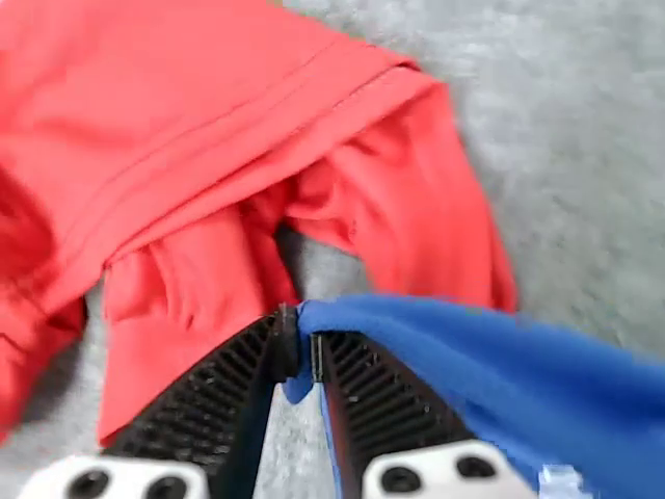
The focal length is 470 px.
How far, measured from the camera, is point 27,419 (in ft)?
0.628

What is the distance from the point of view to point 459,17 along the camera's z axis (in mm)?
176

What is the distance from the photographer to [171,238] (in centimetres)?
15.6

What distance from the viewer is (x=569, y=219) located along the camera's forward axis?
0.167 meters

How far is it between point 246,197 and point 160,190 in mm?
29

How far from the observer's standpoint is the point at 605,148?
16.6cm

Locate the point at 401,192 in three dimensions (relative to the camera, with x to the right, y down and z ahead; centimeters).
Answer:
(2.6, -1.6, 15.1)

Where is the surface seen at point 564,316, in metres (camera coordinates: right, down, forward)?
(0.085, 0.025, 0.165)

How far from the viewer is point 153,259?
0.525 feet

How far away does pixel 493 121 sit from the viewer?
0.566ft

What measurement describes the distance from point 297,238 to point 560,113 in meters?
0.105

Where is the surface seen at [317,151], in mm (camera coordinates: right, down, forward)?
(-1, -30, 152)

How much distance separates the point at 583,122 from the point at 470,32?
52 millimetres

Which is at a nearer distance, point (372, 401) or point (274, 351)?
point (372, 401)

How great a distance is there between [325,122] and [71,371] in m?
0.140

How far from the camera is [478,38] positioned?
0.175m

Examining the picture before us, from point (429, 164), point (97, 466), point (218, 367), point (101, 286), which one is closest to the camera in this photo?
point (97, 466)

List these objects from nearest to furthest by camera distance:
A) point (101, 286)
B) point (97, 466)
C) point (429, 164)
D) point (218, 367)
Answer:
point (97, 466) < point (218, 367) < point (429, 164) < point (101, 286)

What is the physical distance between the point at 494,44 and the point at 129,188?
140 millimetres

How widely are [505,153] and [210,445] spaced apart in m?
0.141

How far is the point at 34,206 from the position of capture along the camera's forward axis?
0.180 meters

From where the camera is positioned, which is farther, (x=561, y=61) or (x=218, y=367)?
(x=561, y=61)
